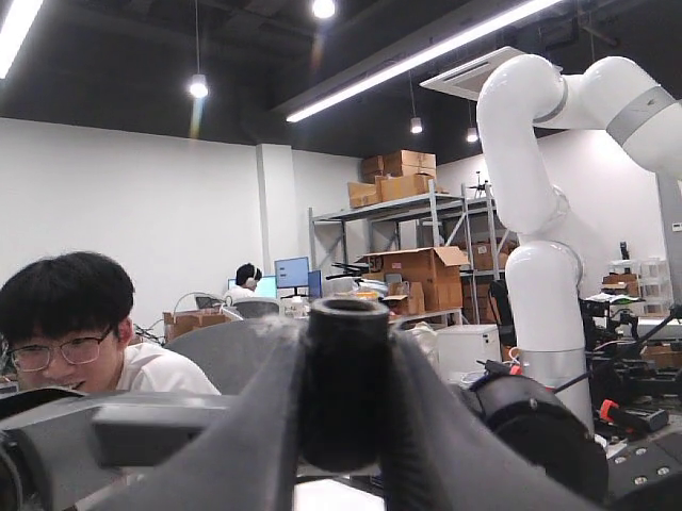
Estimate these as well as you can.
* **pixel column 142, row 310 depth (from camera):** 3.7 m
* **depth reading for pixel column 18, row 178:** 3.4 m
* **3D distance between pixel column 127, row 231 and pixel column 142, row 310:** 0.6 m
* **sensor-to-pixel column 217, row 212 distance:** 4.3 m
* **pixel column 74, row 48 depth estimate:** 3.8 m
* **depth at pixel column 127, row 231:** 3.8 m
